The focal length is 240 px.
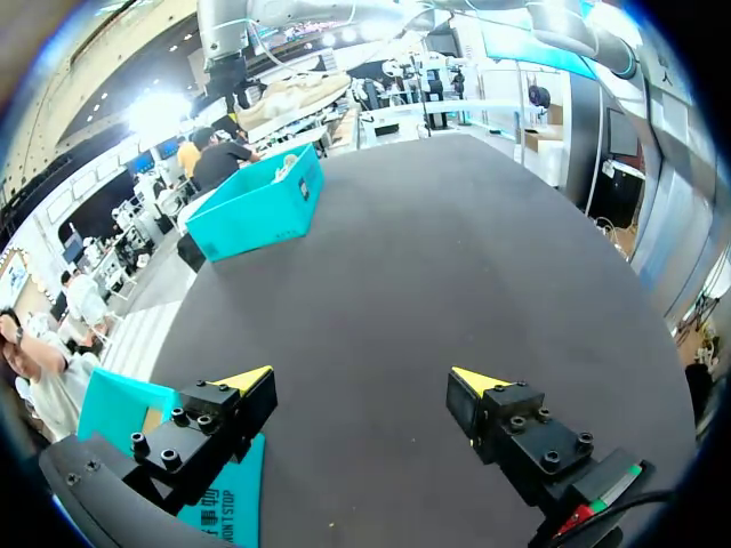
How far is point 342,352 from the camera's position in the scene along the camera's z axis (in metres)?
0.298

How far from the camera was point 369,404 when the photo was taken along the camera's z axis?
0.241 meters

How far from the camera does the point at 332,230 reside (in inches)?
20.14

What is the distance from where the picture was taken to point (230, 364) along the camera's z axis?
1.043 ft

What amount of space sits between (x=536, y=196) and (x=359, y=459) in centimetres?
61.2

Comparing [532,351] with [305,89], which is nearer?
[532,351]

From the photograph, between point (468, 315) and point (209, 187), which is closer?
point (468, 315)

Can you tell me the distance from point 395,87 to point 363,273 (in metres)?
5.255

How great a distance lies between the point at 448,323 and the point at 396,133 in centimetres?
464.9

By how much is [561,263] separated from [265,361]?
487 mm

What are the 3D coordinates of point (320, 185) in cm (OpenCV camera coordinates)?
(-13.1, -29.0, 69.4)

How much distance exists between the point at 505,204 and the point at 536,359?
13.89 inches

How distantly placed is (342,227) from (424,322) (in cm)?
29.4

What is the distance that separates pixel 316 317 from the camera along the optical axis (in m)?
0.348

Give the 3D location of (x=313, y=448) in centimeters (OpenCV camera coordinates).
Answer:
(-5.4, 18.4, 21.4)

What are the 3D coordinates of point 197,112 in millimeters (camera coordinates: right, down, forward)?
(-4407, -4452, 4081)

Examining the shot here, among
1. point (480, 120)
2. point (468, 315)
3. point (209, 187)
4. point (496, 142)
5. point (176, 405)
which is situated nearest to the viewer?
point (176, 405)

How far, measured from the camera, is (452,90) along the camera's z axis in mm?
3601

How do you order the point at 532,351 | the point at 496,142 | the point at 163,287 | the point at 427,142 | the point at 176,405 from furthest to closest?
the point at 496,142, the point at 163,287, the point at 427,142, the point at 532,351, the point at 176,405

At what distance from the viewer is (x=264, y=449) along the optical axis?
0.712 ft

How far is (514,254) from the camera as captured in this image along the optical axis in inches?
13.38

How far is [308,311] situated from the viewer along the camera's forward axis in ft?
1.188

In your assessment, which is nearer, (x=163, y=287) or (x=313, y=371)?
(x=313, y=371)
